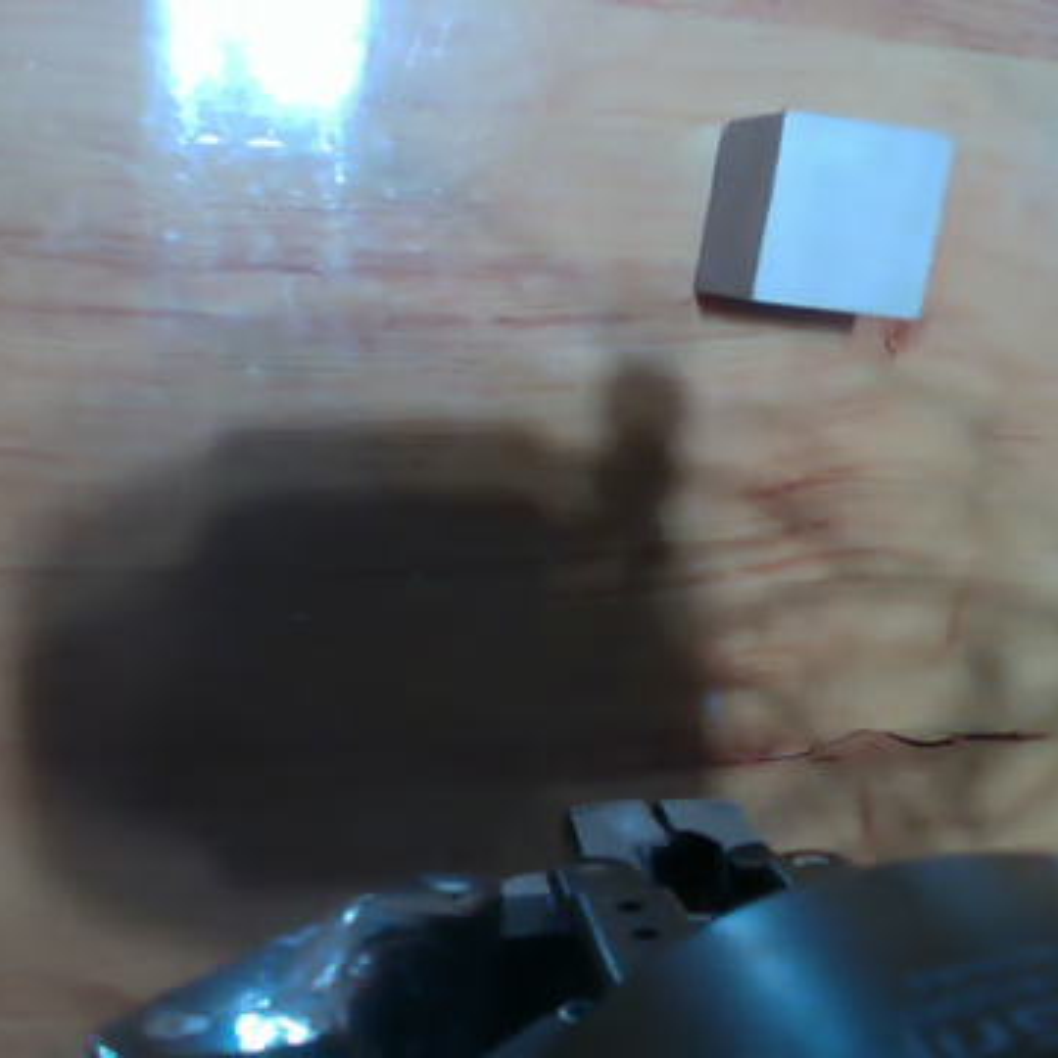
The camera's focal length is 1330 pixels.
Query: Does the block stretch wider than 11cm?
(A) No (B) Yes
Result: A
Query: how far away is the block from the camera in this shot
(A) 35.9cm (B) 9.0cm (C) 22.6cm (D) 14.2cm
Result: A
